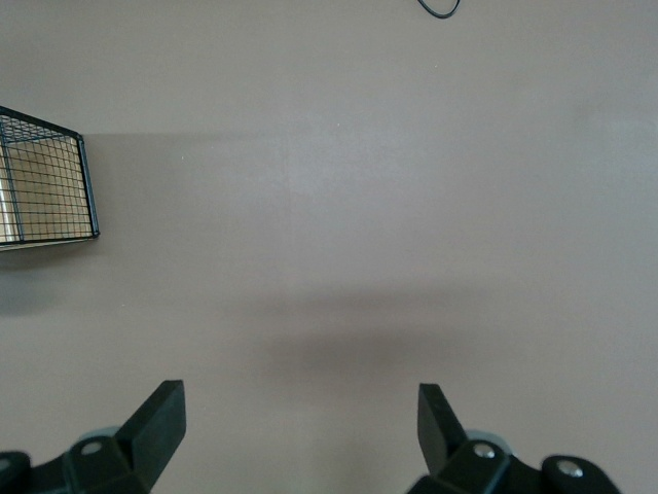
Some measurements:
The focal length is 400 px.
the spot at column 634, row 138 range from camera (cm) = 57.4
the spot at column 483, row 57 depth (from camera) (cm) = 57.0
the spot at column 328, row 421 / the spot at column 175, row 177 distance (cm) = 43.9
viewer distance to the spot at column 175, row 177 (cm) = 59.2
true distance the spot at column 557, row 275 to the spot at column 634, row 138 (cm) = 22.6
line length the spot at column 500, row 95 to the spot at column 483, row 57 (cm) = 5.9
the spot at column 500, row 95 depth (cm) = 57.3
